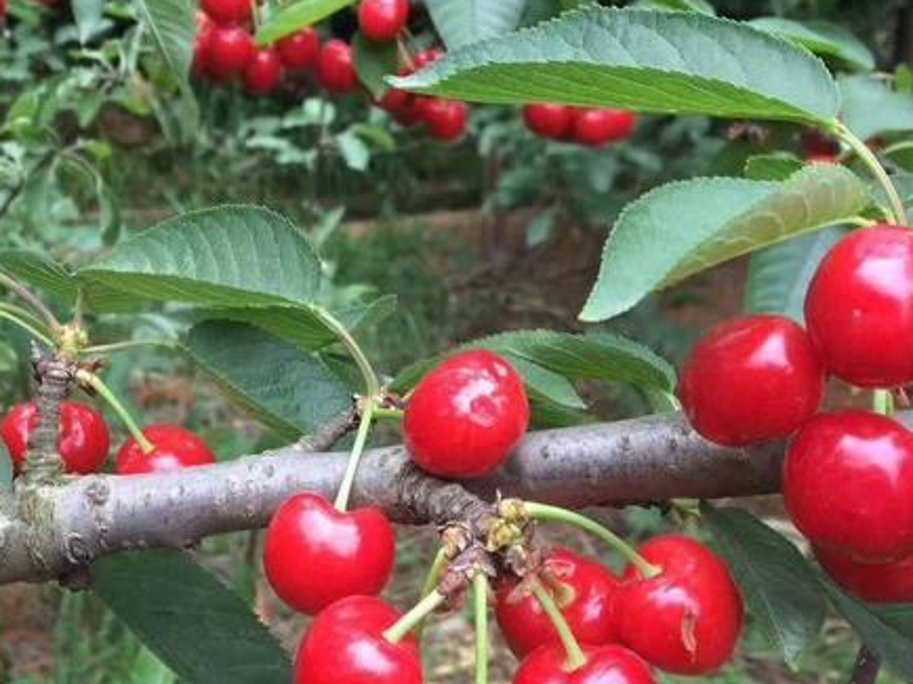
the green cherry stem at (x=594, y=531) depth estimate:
28 cm
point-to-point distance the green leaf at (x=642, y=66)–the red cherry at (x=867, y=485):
6 cm
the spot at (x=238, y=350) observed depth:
32 cm
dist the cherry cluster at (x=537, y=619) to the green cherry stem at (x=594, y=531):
2 cm
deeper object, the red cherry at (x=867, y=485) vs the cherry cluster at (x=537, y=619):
The cherry cluster
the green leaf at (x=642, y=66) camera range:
25 cm
